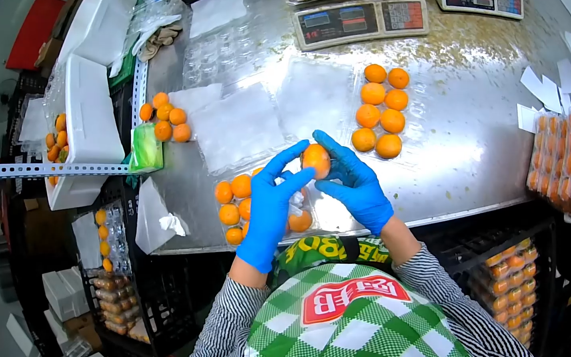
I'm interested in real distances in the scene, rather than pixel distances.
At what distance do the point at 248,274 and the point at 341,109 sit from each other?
15.36 inches

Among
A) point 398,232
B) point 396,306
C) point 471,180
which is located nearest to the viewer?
point 396,306

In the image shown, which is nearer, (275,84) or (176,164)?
(275,84)

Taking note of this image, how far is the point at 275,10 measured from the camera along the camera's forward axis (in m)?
0.59

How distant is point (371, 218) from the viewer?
31.6 cm

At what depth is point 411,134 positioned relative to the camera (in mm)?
482

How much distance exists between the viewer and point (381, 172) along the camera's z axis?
1.658 ft

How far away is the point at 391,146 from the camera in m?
0.45

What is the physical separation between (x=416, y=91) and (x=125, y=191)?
0.84m

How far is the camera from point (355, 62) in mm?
524

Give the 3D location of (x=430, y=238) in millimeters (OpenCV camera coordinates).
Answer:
(440, 181, 638)

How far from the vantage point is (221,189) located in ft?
1.82

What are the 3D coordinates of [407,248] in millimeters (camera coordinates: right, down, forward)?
(174, 100, 309)

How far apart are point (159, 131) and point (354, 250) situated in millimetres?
581

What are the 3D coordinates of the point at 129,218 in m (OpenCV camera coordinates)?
(-0.482, 0.113, 0.632)

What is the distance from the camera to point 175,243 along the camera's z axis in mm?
635

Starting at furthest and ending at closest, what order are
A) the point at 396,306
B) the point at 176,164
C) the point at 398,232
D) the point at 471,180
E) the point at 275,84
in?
the point at 176,164, the point at 275,84, the point at 471,180, the point at 398,232, the point at 396,306

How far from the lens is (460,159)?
1.485 feet

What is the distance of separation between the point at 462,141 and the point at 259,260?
50.0 centimetres

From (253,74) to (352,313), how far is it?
0.59m

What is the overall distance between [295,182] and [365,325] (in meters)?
0.20

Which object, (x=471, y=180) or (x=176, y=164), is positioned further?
(x=176, y=164)

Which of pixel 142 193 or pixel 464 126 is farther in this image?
pixel 142 193
